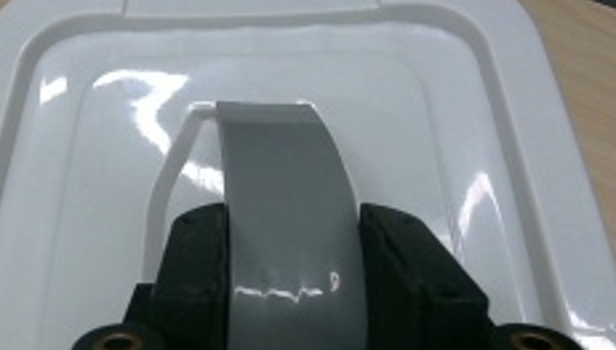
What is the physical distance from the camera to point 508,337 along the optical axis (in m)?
0.074

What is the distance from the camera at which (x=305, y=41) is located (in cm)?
18.2

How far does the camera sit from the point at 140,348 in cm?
6.7

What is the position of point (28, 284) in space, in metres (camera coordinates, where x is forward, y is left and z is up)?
(0.155, 0.080, -0.031)

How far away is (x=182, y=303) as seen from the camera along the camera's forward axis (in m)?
0.072

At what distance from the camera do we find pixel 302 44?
0.181 meters

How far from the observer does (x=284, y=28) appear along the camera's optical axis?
0.184m

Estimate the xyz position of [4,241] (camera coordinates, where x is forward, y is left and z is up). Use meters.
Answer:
(0.158, 0.088, -0.019)

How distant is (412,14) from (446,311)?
0.421 ft

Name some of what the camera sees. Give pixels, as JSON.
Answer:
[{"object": "grey tape handle", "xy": [284, 215]}, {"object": "white box lid", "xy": [252, 161]}]

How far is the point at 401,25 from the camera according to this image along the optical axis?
18.5 centimetres

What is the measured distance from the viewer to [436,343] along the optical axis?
7.5cm
